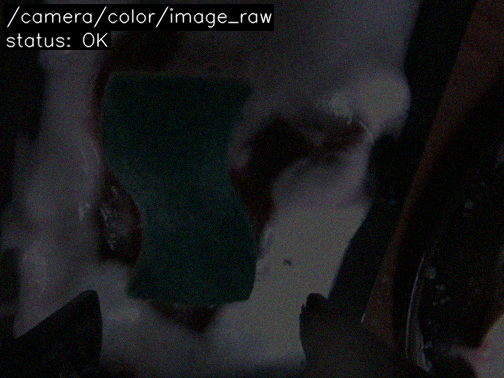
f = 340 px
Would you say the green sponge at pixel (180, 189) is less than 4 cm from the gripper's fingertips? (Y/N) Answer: N
